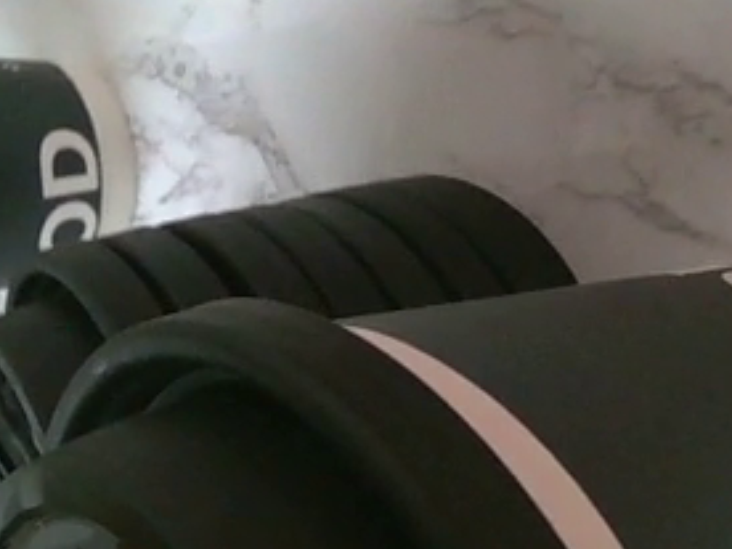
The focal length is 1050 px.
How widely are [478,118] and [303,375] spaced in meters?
0.128

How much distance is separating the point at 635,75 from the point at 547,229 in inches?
1.41

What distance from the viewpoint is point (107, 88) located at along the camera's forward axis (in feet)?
1.040

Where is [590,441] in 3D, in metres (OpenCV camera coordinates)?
(0.021, 0.015, 0.098)

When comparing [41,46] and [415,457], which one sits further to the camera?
[41,46]

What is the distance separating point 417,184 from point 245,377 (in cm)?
11.7

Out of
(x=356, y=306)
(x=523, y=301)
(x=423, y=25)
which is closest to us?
(x=523, y=301)

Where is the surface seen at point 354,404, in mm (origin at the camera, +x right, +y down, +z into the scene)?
(-1, 11, 89)

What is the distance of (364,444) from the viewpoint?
8.7cm

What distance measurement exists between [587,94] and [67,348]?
3.97 inches

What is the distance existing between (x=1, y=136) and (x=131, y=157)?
0.135 feet

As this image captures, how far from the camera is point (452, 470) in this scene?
8.6cm

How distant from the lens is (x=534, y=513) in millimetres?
87

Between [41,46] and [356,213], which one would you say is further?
[41,46]

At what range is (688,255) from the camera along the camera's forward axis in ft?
0.590

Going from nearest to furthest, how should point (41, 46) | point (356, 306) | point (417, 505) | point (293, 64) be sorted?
1. point (417, 505)
2. point (356, 306)
3. point (293, 64)
4. point (41, 46)

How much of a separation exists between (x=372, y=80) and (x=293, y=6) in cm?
3.2

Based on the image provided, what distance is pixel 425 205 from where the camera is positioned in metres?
0.197

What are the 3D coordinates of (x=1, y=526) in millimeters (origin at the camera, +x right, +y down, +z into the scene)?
(-37, 25, 107)

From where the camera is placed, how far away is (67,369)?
162mm

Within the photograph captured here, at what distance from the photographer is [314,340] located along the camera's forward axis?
9.7 centimetres

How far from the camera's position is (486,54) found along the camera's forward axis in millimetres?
205

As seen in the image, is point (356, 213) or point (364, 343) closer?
point (364, 343)
